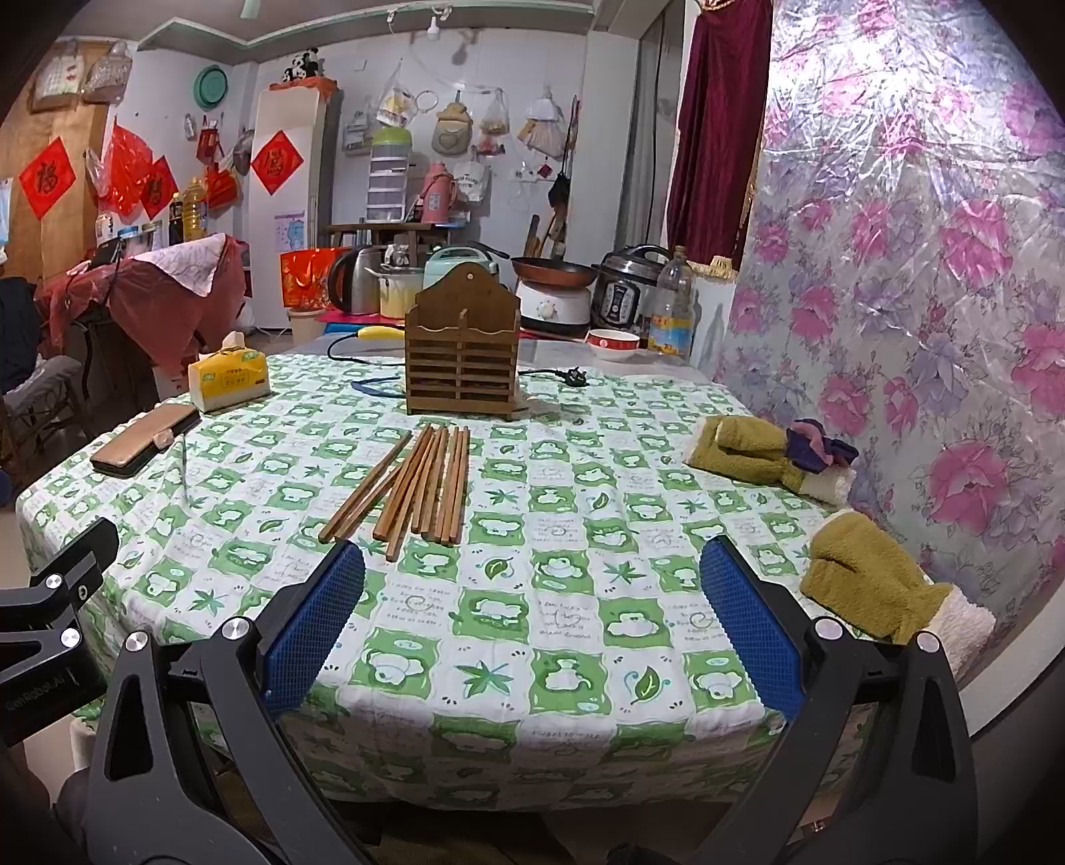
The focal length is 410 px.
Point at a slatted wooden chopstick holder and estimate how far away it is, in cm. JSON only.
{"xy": [462, 346], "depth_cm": 49.9}
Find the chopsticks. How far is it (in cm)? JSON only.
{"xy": [406, 485], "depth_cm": 35.5}
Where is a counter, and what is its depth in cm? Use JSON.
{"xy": [566, 639], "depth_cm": 22.1}
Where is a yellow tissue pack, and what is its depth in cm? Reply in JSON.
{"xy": [227, 379], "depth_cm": 46.0}
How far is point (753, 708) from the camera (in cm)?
16.9
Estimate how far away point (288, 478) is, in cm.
34.1
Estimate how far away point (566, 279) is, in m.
1.035
